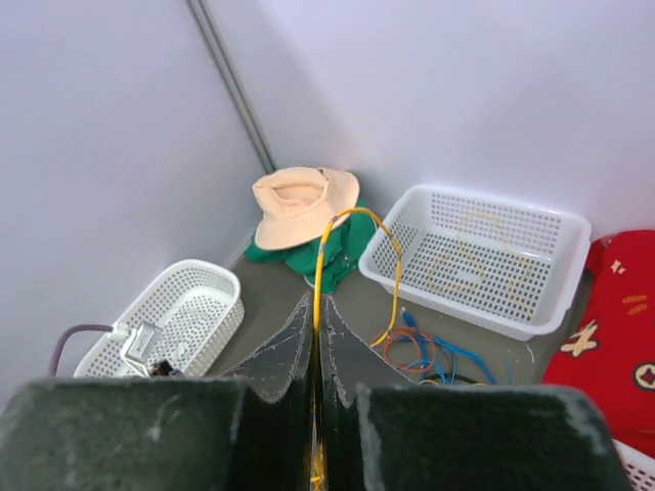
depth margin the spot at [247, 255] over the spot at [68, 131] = 11.5 inches
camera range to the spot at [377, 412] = 1.3 inches
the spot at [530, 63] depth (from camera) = 22.5 inches
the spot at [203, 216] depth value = 38.4 inches
